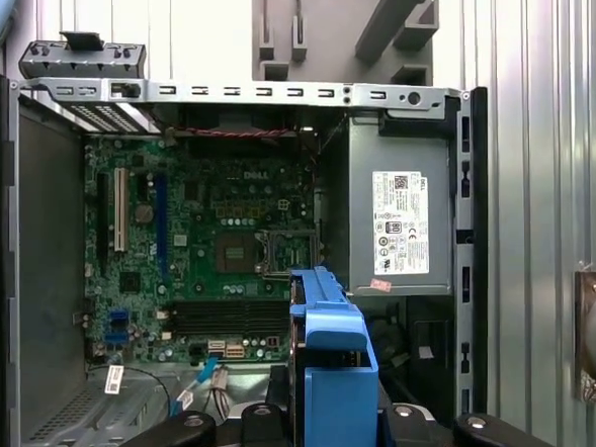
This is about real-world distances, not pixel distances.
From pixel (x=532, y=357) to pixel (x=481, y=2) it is 17.1 inches.
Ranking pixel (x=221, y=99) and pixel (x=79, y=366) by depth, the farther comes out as pixel (x=79, y=366).
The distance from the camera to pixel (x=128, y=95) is 10.7 inches.
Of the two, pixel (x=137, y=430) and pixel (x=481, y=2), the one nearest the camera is pixel (x=137, y=430).
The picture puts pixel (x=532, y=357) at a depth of 18.8 inches.
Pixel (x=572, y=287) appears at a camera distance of 19.0 inches.
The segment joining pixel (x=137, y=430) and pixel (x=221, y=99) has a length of 10.5 inches.
